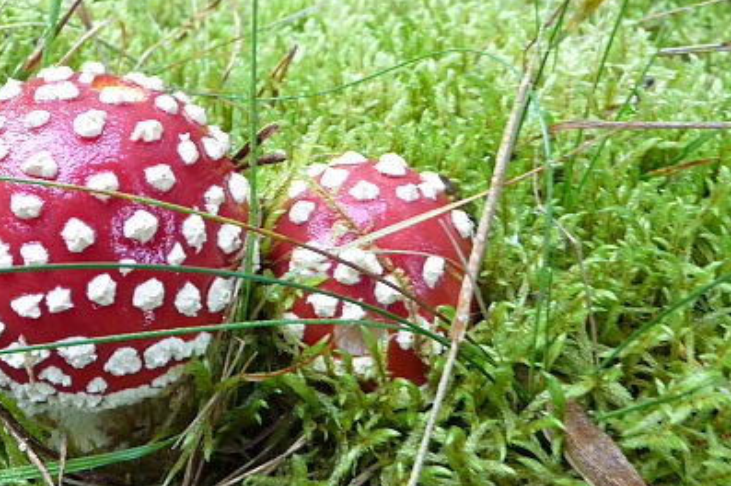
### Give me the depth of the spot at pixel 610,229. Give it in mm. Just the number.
278

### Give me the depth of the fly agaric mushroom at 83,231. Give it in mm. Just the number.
228

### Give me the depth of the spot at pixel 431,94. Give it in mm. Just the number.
347

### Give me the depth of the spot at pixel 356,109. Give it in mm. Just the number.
342

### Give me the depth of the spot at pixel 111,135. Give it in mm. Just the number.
237

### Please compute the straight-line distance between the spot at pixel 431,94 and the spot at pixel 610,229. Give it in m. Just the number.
0.088

